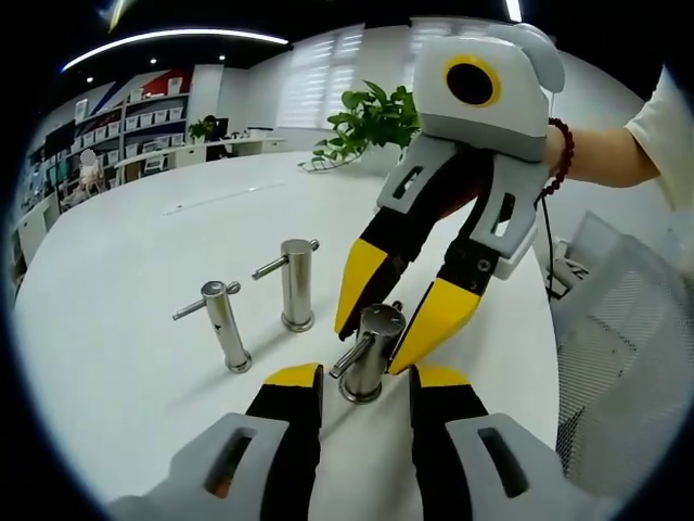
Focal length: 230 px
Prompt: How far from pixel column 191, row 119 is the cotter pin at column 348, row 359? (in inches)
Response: ~214.6 inches

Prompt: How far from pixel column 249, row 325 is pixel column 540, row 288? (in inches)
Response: ~15.2 inches

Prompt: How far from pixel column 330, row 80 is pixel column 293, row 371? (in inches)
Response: ~143.7 inches

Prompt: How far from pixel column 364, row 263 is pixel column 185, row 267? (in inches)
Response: ~8.0 inches

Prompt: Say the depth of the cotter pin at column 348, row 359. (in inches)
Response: ~3.4 inches

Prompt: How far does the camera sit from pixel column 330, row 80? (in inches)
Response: ~98.6 inches

